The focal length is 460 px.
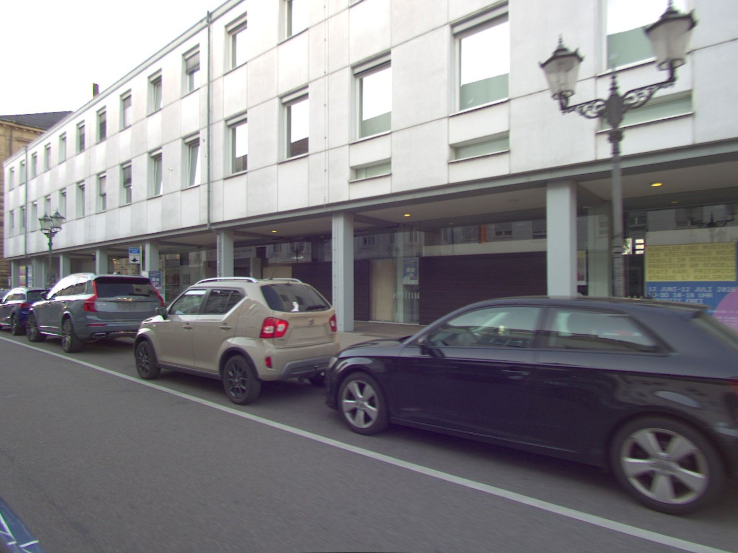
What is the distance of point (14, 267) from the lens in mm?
38041

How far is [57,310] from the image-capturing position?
10420 mm

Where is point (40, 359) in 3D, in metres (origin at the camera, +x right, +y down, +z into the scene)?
(-6.61, 1.63, 9.10)

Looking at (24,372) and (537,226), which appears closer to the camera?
(24,372)

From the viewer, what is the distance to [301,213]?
14305 mm

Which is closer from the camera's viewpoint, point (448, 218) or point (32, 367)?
point (32, 367)

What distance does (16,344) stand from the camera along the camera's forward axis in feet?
38.3

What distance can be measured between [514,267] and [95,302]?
1051cm

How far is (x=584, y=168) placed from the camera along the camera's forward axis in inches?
356

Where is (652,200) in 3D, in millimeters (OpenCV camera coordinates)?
(7005, -1837, 11575)

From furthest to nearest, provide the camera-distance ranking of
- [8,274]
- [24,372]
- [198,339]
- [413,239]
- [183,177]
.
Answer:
[8,274] → [183,177] → [413,239] → [24,372] → [198,339]

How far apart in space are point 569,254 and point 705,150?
2768mm

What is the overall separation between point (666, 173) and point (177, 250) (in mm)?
23860

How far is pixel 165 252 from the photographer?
26.9m

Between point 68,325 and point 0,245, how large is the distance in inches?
1775

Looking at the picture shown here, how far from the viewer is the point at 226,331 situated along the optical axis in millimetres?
5913

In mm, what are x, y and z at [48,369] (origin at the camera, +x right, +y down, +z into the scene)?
(-5733, 1614, 8092)

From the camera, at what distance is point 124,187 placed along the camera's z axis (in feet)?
75.9

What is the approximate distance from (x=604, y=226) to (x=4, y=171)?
53739mm

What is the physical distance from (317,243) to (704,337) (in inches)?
651

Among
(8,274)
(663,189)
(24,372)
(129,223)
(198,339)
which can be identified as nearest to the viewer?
(198,339)

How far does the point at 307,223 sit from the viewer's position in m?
15.9

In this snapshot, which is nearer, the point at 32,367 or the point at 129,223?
the point at 32,367
